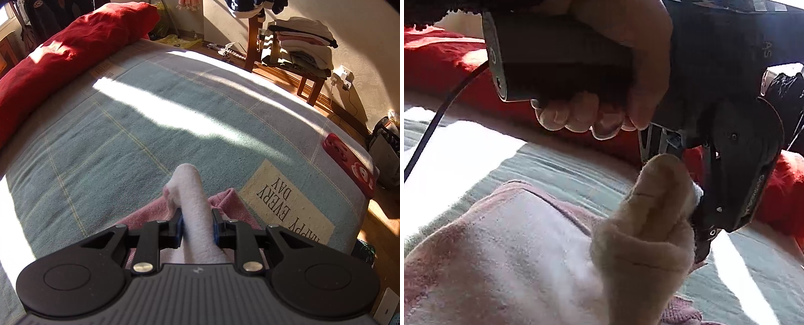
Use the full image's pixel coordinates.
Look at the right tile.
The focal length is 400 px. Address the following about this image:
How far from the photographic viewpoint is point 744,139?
0.202 meters

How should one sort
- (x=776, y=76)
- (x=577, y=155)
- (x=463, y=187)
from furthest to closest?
(x=776, y=76), (x=577, y=155), (x=463, y=187)

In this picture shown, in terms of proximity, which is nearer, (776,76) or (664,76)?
(664,76)

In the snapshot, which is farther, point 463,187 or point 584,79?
point 463,187

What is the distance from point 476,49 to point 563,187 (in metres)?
0.701

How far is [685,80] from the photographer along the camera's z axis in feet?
0.642

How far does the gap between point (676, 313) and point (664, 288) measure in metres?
0.236

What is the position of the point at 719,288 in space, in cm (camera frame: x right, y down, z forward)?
(14.2, 15.2, 46.1)

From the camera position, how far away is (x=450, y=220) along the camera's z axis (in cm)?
37.6

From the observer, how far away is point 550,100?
18.8 centimetres

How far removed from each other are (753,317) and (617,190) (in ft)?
1.097

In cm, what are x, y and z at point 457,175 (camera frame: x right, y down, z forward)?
(-19.0, 1.1, 50.2)

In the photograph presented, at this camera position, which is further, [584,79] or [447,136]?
[447,136]

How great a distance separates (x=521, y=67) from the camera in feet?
0.549

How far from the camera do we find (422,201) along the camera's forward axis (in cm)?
39.7

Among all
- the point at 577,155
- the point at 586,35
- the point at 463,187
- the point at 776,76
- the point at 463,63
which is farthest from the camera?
the point at 776,76

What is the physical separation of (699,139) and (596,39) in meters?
0.081

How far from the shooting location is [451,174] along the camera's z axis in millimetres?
498

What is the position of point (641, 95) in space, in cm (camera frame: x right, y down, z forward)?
(1.8, -3.3, 19.6)

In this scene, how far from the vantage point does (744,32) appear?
0.178 meters

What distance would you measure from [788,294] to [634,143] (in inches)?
19.13

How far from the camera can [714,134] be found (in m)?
0.208

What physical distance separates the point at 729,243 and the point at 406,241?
515 mm
